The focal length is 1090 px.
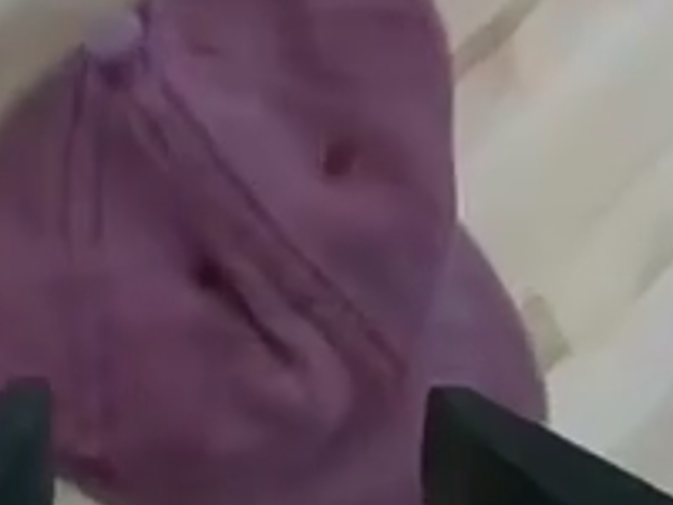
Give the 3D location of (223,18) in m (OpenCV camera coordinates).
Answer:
(-0.031, -0.064, 0.297)

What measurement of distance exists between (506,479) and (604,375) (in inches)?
14.87

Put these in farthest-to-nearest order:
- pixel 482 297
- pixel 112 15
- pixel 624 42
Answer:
1. pixel 624 42
2. pixel 482 297
3. pixel 112 15

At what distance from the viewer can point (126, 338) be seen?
0.281m

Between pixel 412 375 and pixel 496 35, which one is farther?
pixel 496 35

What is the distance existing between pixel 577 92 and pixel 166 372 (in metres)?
0.212

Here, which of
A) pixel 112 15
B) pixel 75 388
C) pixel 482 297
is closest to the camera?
pixel 75 388

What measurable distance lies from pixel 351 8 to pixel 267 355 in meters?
0.095

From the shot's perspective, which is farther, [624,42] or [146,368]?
[624,42]

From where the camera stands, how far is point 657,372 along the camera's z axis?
18.56 inches

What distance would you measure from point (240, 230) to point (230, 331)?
0.027m

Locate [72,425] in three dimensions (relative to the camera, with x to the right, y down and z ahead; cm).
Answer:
(-6.9, 4.5, 27.8)

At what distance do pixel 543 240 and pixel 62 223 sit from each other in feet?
0.675

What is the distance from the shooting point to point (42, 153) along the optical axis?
286 millimetres

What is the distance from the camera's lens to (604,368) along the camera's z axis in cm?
45.3

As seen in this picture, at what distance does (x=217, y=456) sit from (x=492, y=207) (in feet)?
0.523

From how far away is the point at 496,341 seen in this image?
35.9 centimetres

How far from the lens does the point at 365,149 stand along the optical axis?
293 millimetres

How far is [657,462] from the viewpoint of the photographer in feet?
1.576

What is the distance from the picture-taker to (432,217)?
306 mm

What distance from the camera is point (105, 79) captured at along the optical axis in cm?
29.0

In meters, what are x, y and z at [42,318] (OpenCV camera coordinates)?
(-0.077, 0.017, 0.276)

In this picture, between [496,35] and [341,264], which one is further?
[496,35]
